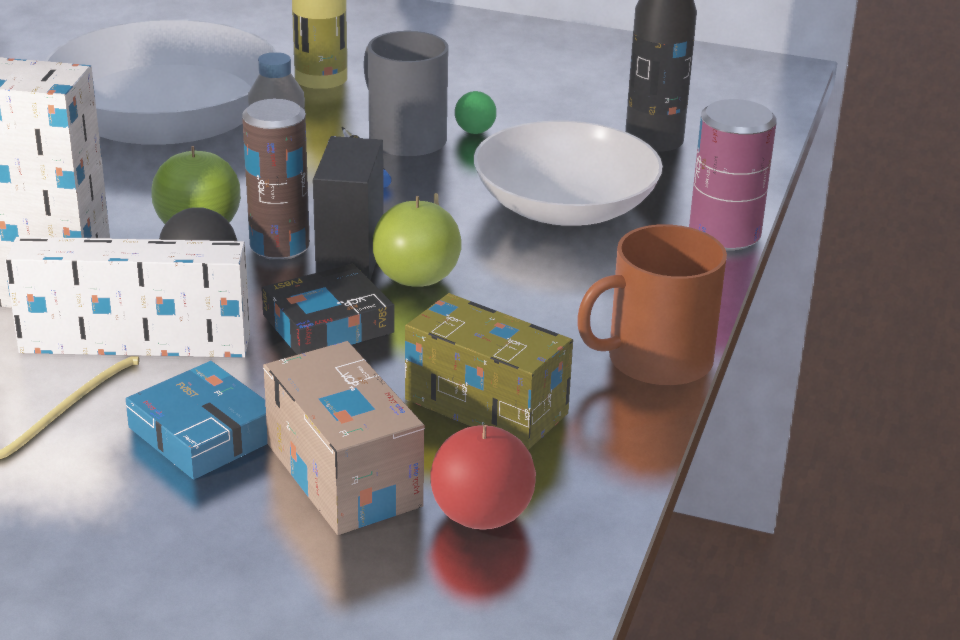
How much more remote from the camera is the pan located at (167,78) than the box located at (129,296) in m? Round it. 0.5 m
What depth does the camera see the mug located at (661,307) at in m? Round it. 1.3 m
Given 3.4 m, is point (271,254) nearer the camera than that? Yes
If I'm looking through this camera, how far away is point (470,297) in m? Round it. 1.4 m
